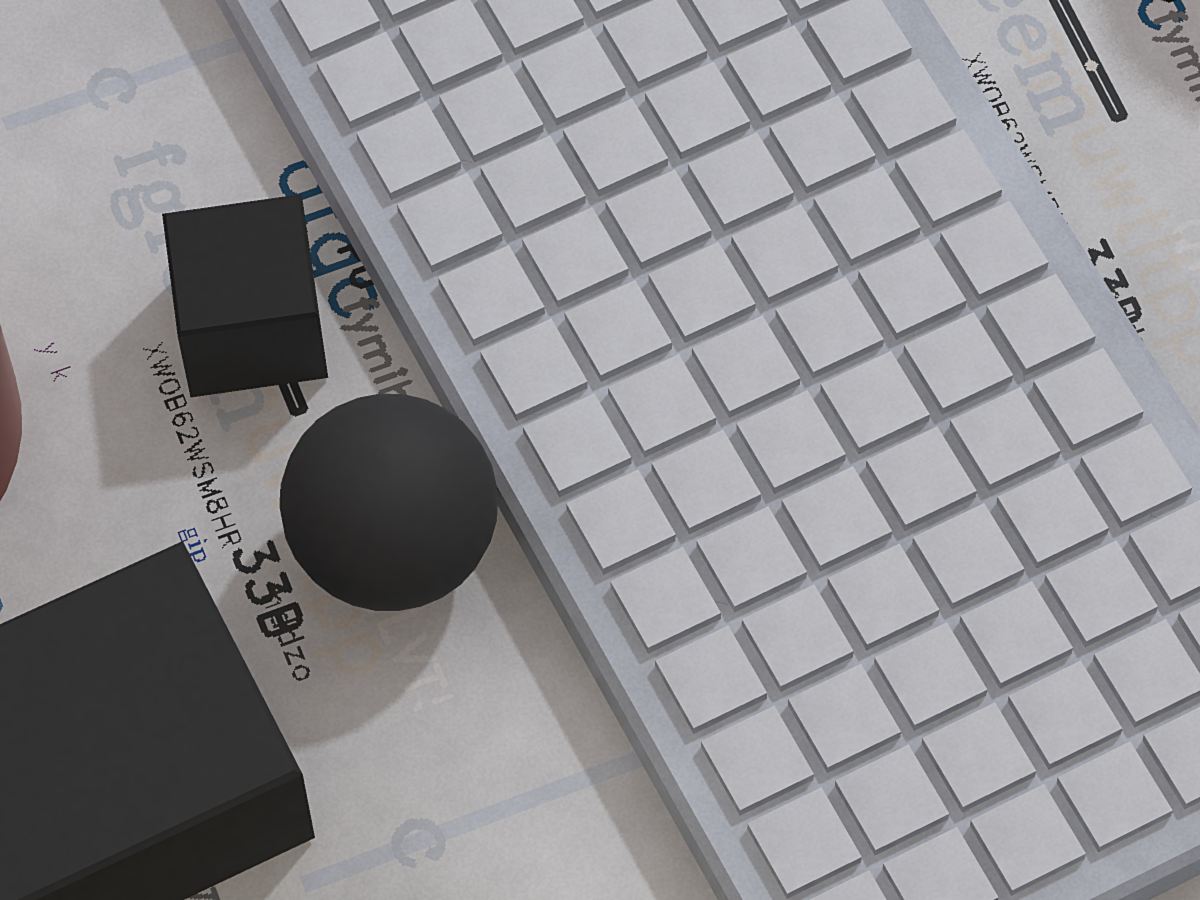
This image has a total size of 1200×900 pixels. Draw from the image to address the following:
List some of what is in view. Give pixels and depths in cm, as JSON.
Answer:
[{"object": "block", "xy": [244, 295], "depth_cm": 88.0}]

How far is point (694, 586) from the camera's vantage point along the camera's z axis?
86.3 cm

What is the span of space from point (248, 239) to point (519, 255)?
5.6cm

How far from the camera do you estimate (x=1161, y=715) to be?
85.3cm

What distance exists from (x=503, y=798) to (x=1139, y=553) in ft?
0.438

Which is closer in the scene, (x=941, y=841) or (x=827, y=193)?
(x=941, y=841)

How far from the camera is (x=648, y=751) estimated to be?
85.3 centimetres

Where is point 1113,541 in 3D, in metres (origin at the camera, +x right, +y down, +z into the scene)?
(0.101, 0.018, 0.870)

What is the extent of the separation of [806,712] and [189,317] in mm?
146

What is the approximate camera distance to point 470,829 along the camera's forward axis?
860mm

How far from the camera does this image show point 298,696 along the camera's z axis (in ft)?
2.862

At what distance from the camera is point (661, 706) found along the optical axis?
0.855 m

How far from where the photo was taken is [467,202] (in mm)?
901

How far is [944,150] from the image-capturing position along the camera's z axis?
905mm

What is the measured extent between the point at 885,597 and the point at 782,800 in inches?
1.82

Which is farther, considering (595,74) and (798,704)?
(595,74)

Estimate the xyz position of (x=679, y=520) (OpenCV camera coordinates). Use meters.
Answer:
(0.016, 0.014, 0.873)

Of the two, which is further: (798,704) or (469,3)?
(469,3)
